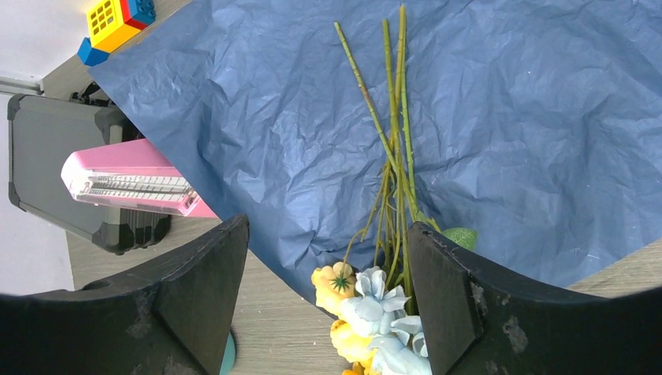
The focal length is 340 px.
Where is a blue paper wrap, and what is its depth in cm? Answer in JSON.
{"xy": [534, 77], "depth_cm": 32.0}
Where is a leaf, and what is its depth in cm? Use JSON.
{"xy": [463, 236], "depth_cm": 30.6}
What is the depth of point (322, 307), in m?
0.401
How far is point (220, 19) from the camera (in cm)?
43.6
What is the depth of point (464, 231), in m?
0.306
